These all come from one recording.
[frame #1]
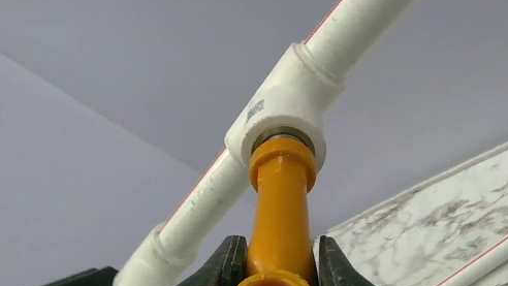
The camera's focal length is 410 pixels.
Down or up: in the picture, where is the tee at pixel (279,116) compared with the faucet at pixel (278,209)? up
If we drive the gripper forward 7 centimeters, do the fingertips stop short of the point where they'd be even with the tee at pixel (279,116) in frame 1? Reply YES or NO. NO
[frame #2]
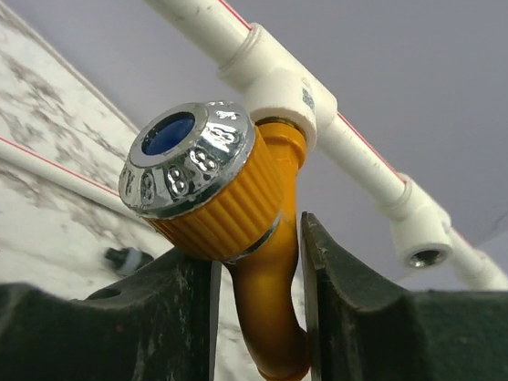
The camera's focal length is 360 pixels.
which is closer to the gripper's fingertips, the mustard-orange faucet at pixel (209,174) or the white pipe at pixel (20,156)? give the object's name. the mustard-orange faucet
